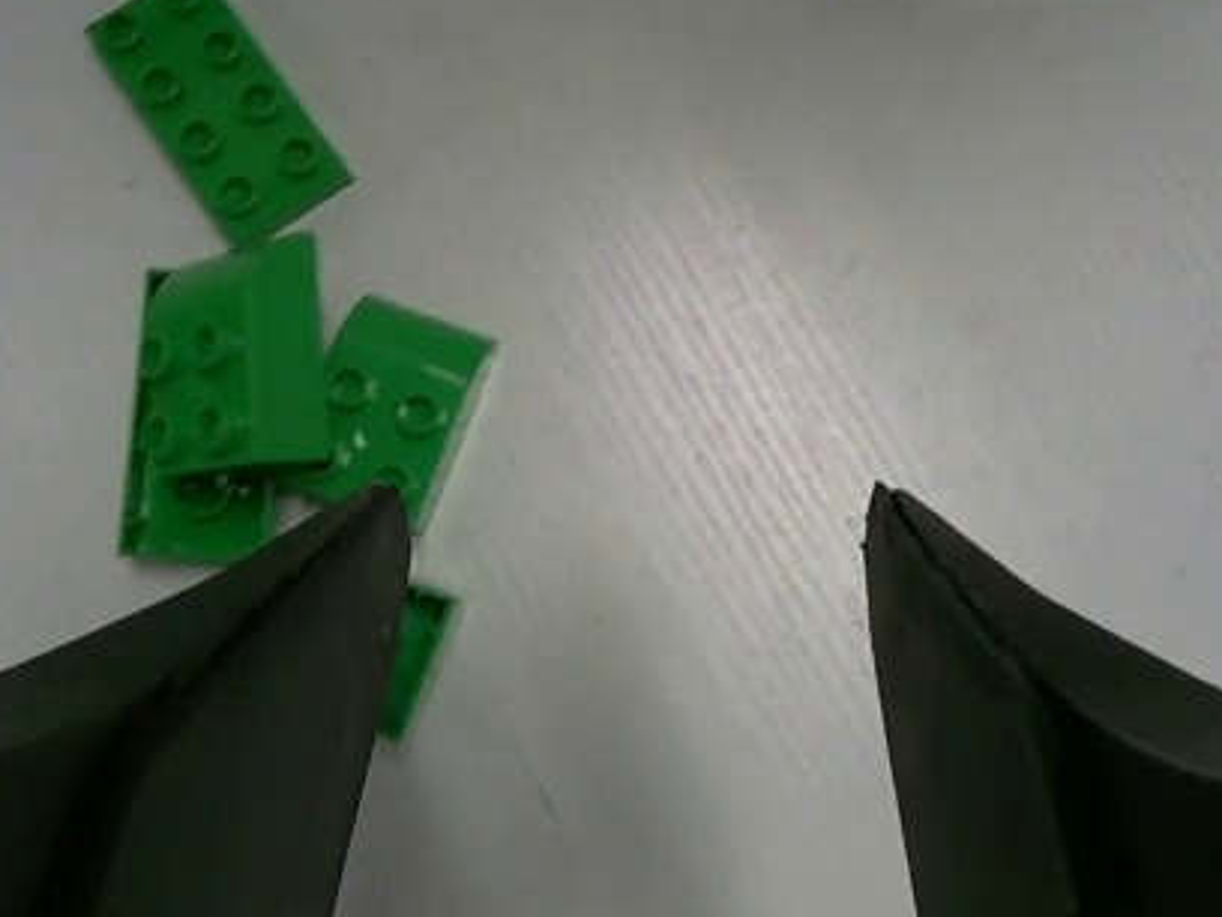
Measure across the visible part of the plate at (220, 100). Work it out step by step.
Actual size ~ 3.1 cm
Edges: (160, 146), (273, 67)
Size in pixels = sqrt((273 - 160)**2 + (146 - 67)**2) = 138 px
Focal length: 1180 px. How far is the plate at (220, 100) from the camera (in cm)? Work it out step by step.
Depth = focal length * actual size / size in pixels = 1180 * 3.1 / 138 = 26.5 cm
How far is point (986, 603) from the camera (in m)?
0.105
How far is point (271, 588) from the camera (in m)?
0.106
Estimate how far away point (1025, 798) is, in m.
0.085
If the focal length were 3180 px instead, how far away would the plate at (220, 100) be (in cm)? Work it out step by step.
Depth = focal length * actual size / size in pixels = 3180 * 3.1 / 138 = 71.4 cm
